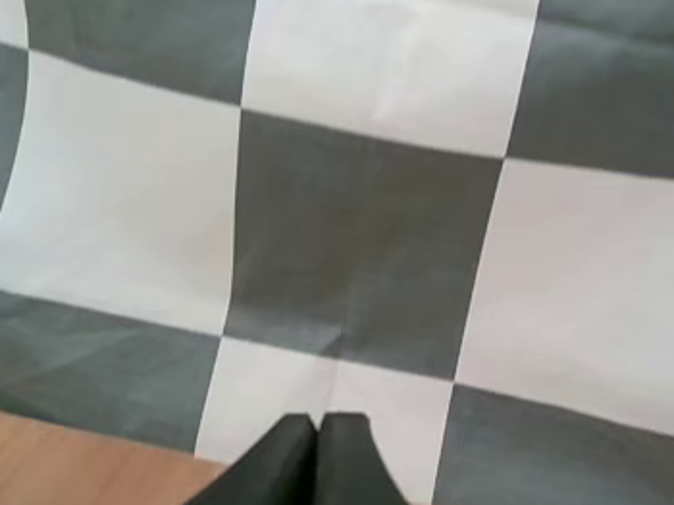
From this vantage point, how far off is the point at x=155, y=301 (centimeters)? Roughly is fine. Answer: 50cm
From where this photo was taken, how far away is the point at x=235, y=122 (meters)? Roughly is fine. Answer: 0.45m
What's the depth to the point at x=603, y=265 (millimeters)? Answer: 435mm
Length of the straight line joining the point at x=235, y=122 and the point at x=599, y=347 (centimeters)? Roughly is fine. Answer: 26cm
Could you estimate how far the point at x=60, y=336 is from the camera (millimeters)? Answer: 505mm
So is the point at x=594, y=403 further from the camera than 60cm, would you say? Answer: Nope
